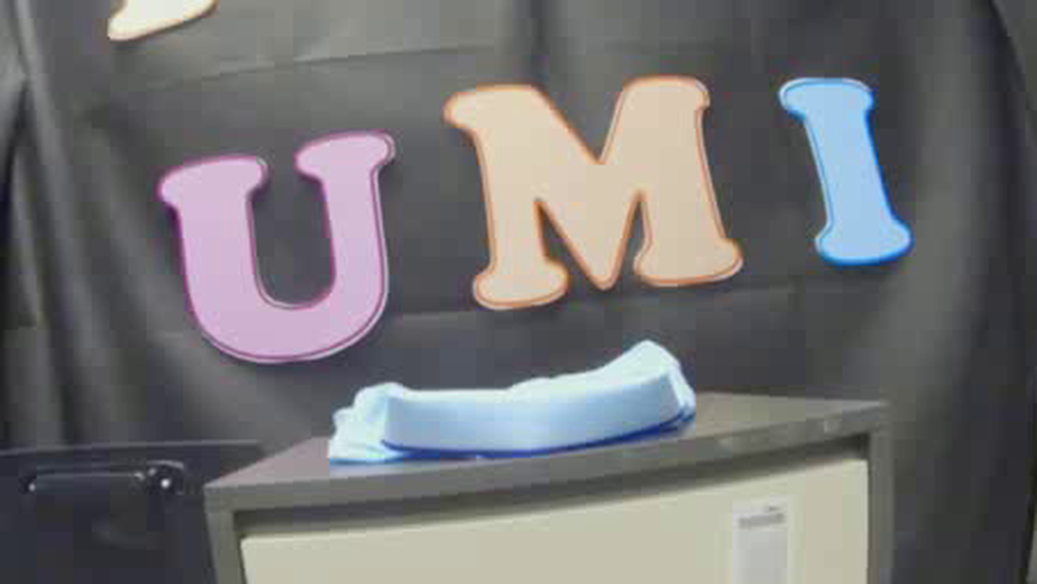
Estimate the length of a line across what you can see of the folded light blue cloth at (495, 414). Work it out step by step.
Real span ~ 21.3 cm
Edge pixels: (328, 441), (690, 383)
Apparent span = sqrt((690 - 328)**2 + (441 - 383)**2) = 367 px
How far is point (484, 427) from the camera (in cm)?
37.9
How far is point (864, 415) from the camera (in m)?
0.366
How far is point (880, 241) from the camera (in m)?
0.829
